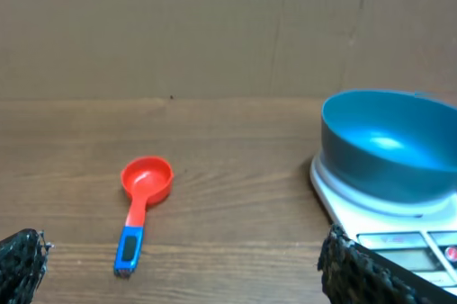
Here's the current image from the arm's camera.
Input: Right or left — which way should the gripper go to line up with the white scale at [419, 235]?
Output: right
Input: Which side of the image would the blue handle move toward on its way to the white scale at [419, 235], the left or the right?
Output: right
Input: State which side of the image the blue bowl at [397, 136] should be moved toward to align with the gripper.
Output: left
